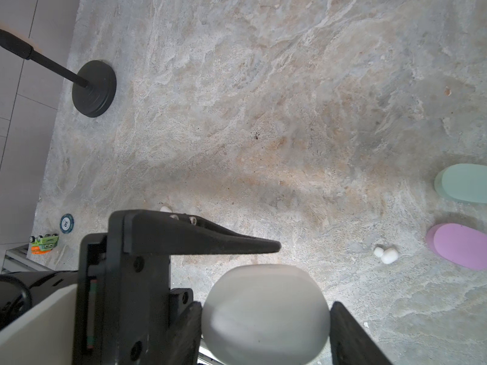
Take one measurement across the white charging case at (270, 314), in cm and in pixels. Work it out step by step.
Real size ≈ 5.1 cm
Edges: (202, 314), (329, 314)
Size in pixels = 329 - 202 = 127 px
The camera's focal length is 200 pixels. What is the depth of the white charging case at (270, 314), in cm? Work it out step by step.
Distance from the camera = focal length * real size / size in pixels = 200 * 5.1 / 127 = 8.0 cm
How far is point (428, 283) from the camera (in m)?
0.256
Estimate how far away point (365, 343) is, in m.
0.066
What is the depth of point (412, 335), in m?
0.257
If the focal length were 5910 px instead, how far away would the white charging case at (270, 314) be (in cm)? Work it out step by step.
Distance from the camera = focal length * real size / size in pixels = 5910 * 5.1 / 127 = 237.3 cm
